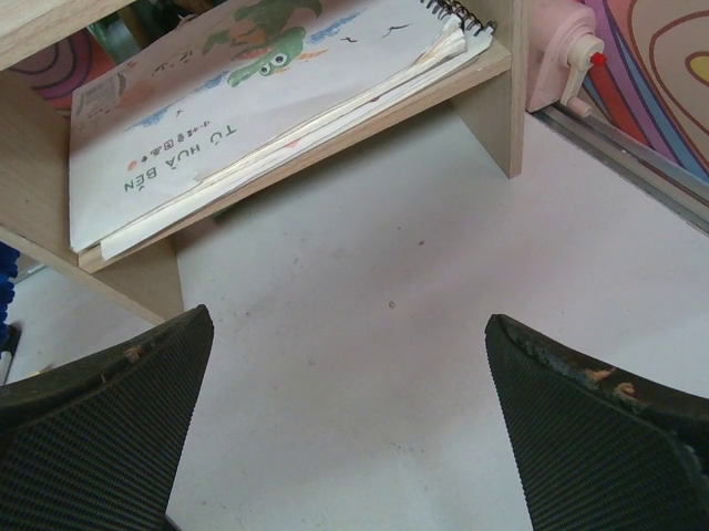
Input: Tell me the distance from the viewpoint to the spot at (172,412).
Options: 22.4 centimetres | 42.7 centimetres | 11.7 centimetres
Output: 11.7 centimetres
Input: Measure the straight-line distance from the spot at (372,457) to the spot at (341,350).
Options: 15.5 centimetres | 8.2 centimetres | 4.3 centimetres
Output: 8.2 centimetres
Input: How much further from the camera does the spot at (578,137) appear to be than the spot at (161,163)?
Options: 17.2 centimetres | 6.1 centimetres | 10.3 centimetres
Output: 10.3 centimetres
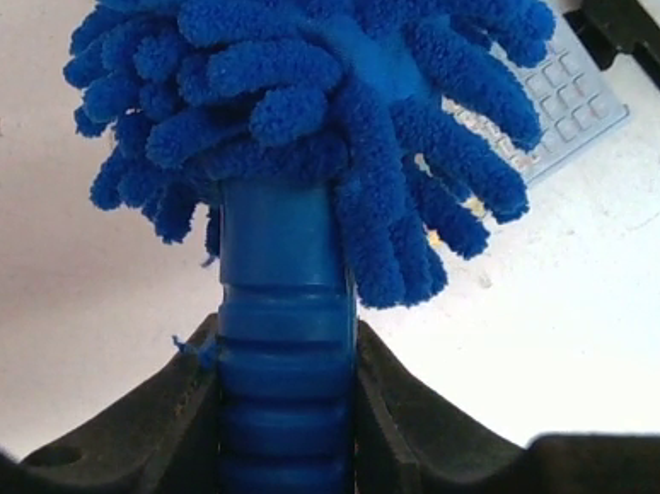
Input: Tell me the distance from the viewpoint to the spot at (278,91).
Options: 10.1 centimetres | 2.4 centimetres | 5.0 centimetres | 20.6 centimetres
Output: 10.1 centimetres
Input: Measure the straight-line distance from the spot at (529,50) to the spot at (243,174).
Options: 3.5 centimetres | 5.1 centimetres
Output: 5.1 centimetres
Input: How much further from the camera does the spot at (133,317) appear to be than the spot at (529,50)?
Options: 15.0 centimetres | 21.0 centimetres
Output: 21.0 centimetres
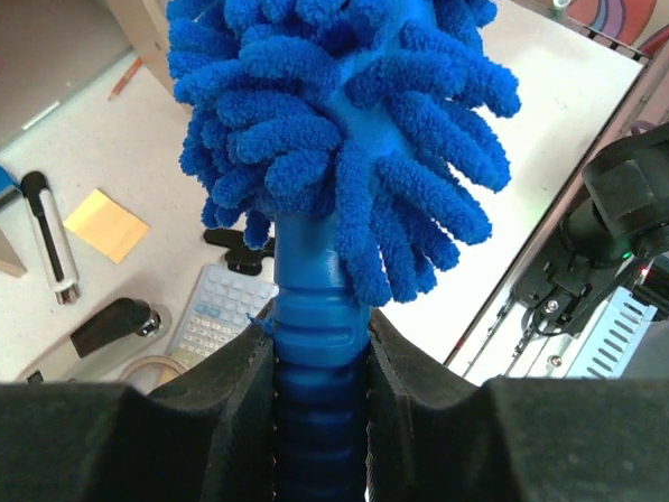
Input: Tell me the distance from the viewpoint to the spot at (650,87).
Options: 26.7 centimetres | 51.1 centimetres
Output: 51.1 centimetres
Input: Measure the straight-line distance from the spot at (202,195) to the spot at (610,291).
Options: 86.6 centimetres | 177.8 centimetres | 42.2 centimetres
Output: 42.2 centimetres
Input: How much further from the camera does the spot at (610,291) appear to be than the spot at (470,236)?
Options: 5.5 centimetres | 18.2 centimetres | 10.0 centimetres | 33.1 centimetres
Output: 33.1 centimetres
